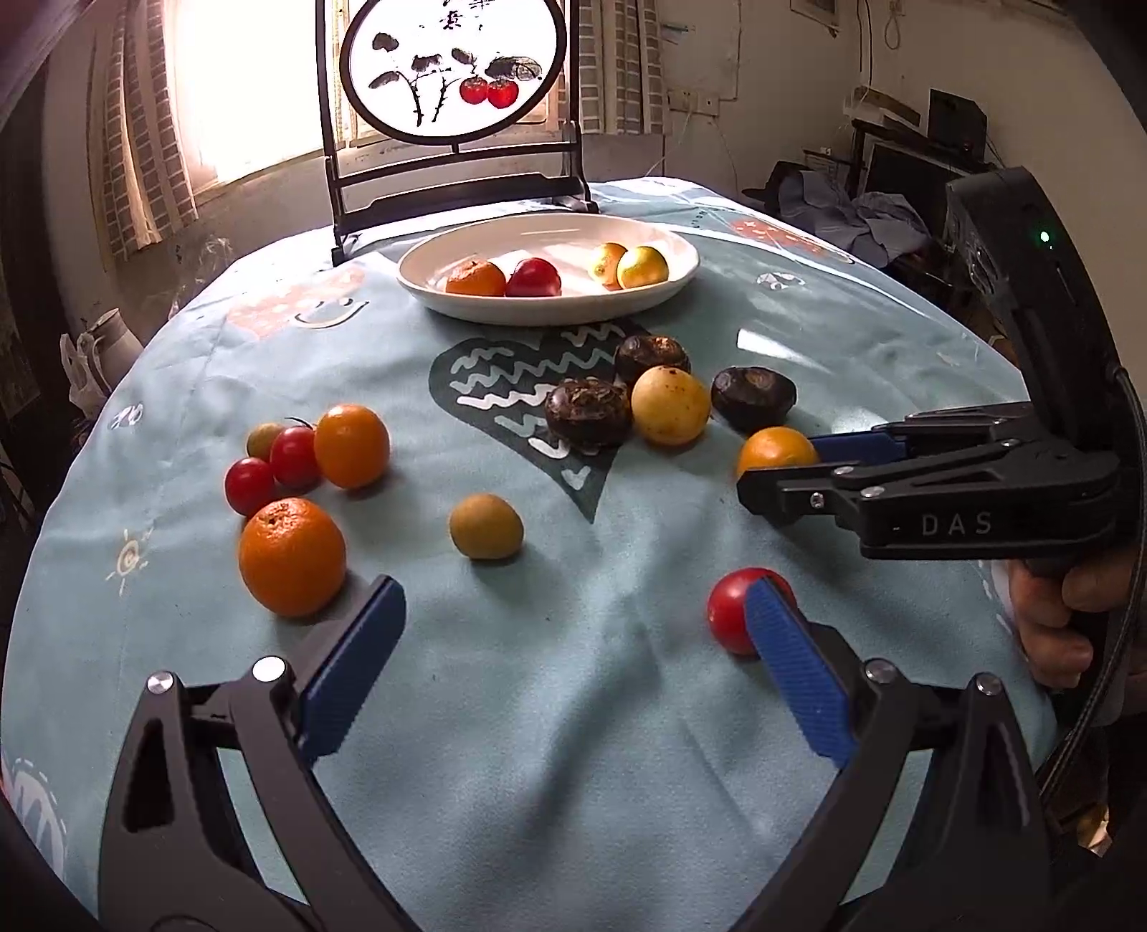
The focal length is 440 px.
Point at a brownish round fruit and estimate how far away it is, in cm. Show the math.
Position in the image: (486, 525)
Opposite edges: (448, 527), (523, 527)
Size in pixels = 523 - 448 = 75 px
Real size ≈ 2.8 cm
Depth = focal length × real size / size in pixels = 440 × 2.8 / 75 = 16.4 cm
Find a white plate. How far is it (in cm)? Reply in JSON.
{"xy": [646, 295], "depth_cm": 27.0}
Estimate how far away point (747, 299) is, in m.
0.338
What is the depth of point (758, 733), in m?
0.110
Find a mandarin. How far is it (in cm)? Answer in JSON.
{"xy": [292, 558], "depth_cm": 12.9}
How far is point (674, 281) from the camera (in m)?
0.280
